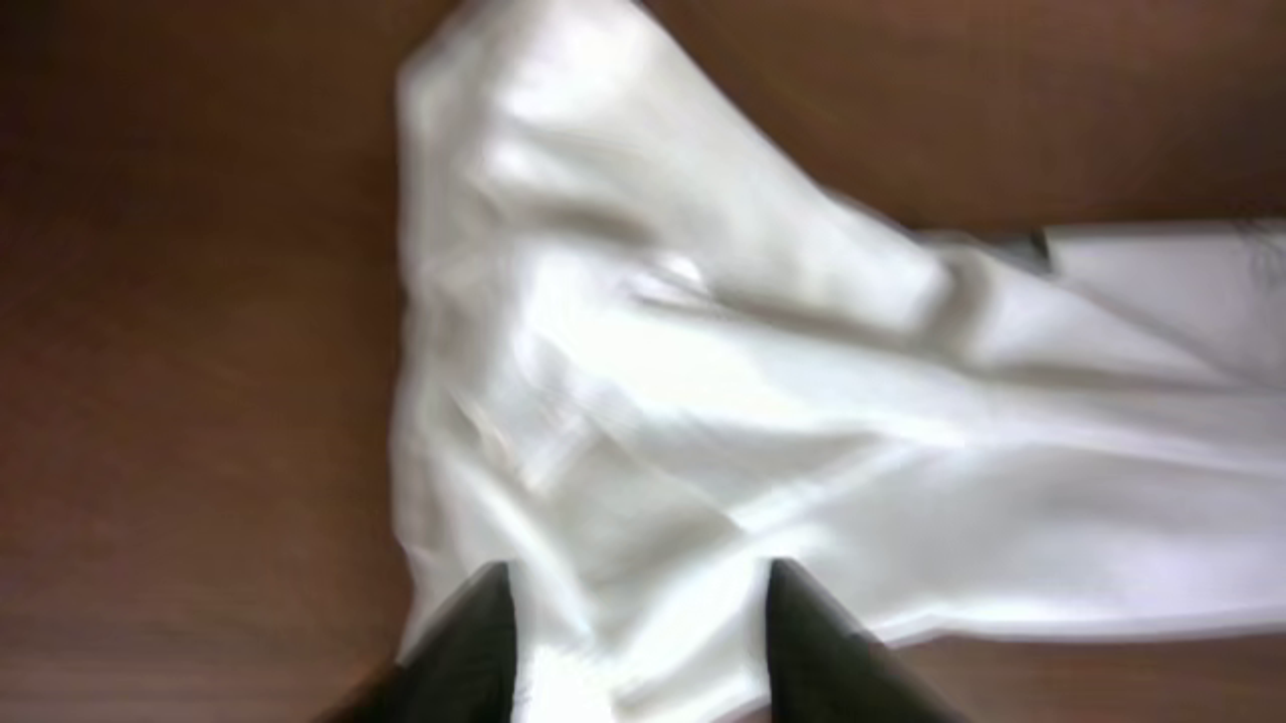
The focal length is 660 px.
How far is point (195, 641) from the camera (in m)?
0.191
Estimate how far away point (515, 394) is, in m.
0.196
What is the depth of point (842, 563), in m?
0.216
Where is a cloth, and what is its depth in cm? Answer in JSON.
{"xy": [730, 382], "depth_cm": 20.6}
